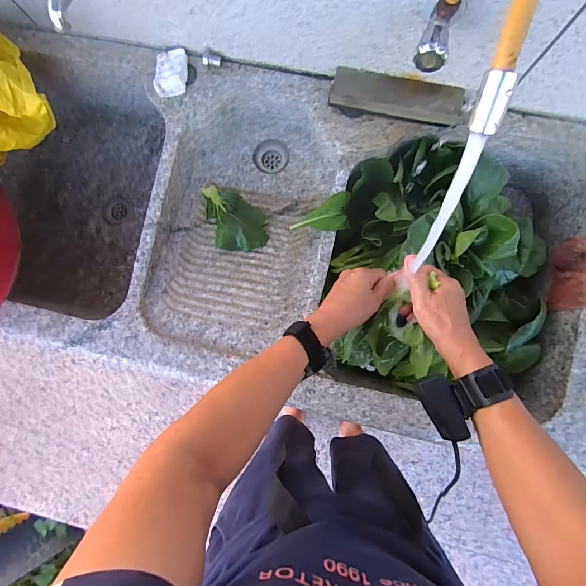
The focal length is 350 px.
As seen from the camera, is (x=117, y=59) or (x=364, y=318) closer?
(x=364, y=318)

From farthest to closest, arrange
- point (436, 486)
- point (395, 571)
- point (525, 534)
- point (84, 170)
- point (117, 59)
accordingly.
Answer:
point (436, 486), point (84, 170), point (117, 59), point (525, 534), point (395, 571)

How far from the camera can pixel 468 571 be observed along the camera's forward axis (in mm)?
1212

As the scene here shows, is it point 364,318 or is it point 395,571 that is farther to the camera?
point 364,318

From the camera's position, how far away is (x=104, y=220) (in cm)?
79.2

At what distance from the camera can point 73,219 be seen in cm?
78.8

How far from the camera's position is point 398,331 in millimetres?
449

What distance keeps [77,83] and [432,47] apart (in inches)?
26.38

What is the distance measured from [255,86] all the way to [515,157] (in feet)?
1.531

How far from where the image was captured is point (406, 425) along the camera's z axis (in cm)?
53.0

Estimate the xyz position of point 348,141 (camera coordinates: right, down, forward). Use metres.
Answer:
(0.091, -0.249, 0.565)

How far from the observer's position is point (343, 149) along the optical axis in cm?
57.0

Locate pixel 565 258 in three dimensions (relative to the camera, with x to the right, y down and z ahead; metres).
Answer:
(0.439, -0.056, 0.561)

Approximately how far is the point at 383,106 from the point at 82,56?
1.733 feet

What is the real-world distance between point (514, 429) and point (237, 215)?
1.657 ft

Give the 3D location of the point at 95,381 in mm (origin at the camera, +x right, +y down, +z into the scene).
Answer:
(-751, 332, 1306)

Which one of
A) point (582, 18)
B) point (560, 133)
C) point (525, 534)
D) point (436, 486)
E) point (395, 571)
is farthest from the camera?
point (436, 486)

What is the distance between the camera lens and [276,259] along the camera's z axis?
614mm

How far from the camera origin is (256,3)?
0.466m

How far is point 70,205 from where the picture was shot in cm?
79.1

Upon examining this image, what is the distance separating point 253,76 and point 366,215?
308 mm

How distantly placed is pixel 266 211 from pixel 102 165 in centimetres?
44.4
